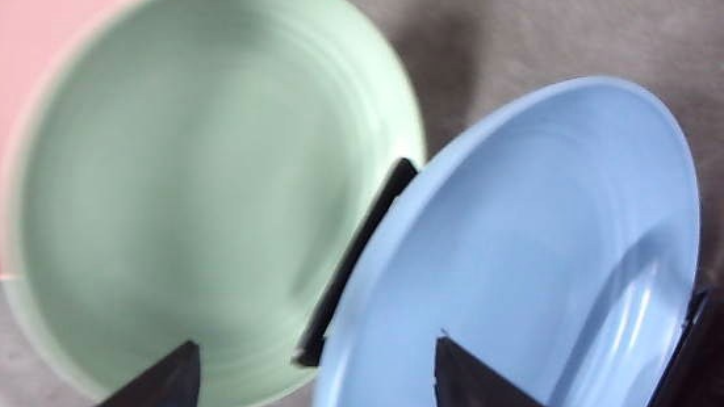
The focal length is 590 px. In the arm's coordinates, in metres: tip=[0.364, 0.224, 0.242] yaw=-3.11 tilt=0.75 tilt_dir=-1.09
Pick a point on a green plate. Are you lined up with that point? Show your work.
Green plate: pixel (199, 180)
Where the gripper would land if lowered vertically: (346, 363)
Error right in the image ≈ -0.094 m
Error up in the image ≈ 0.084 m
Image right, in the arm's axes = (cos(yaw), sin(yaw)) = (cos(-3.11), sin(-3.11)) = (-1.000, -0.032)
Image up, in the arm's axes = (-sin(yaw), cos(yaw)) = (0.032, -1.000)
Move = error right × image right + error up × image up = -0.094 × (-1.000, -0.032) + 0.084 × (0.032, -1.000) = (0.097, -0.081) m
New position = tip + move = (0.364, 0.224) + (0.097, -0.081) = (0.461, 0.143) m
Length of the move = √(0.097² + (-0.081)²) = 0.126 m
Lined up (within 0.02 m)? 0.126 ≥ 0.02, so no
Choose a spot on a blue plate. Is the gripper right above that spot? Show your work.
Blue plate: pixel (513, 313)
Where the gripper would land if lowered vertically: (346, 363)
Error right in the image ≈ 0.034 m
Error up in the image ≈ 0.023 m
Image right, in the arm's axes = (cos(yaw), sin(yaw)) = (cos(-3.11), sin(-3.11)) = (-1.000, -0.032)
Image up, in the arm's axes = (-sin(yaw), cos(yaw)) = (0.032, -1.000)
Move = error right × image right + error up × image up = 0.034 × (-1.000, -0.032) + 0.023 × (0.032, -1.000) = (-0.033, -0.024) m
New position = tip + move = (0.364, 0.224) + (-0.033, -0.024) = (0.331, 0.200) m
Length of the move = √((-0.033)² + (-0.024)²) = 0.041 m
Lined up (within 0.02 m)? 0.041 ≥ 0.02, so no
